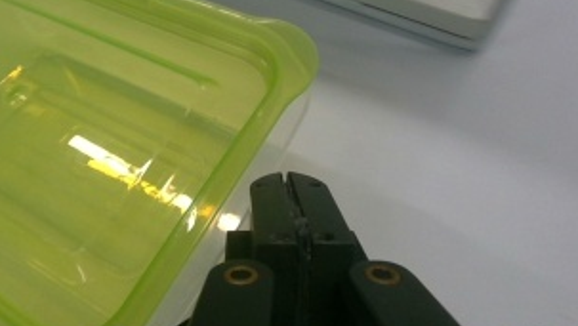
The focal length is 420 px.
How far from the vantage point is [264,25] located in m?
0.190

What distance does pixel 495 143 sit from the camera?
0.167m

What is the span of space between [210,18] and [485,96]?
122 millimetres

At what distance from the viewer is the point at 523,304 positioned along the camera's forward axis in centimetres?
13.8

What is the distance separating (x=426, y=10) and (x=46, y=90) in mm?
169

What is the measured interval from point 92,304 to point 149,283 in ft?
0.067

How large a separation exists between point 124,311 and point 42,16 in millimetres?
158

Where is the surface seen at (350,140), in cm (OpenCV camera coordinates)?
(2.4, -0.9, 16.8)

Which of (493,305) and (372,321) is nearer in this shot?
(372,321)

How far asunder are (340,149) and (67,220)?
11.0cm

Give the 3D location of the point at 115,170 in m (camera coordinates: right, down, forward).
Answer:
(-0.070, 0.003, 0.162)

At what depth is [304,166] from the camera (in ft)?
0.535

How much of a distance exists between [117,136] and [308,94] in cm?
8.2

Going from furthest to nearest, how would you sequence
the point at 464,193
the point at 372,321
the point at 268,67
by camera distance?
the point at 268,67, the point at 464,193, the point at 372,321

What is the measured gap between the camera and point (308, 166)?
16.3 centimetres

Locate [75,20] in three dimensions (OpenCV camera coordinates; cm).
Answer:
(-10.5, -7.1, 19.8)

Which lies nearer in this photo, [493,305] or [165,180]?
[493,305]

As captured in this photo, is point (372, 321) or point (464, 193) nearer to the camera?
point (372, 321)

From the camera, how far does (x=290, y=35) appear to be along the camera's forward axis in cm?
19.0

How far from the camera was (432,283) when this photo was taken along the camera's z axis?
141 millimetres

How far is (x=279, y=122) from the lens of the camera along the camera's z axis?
172mm

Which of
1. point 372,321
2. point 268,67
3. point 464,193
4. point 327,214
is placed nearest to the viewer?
point 372,321

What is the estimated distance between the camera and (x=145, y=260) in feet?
0.466
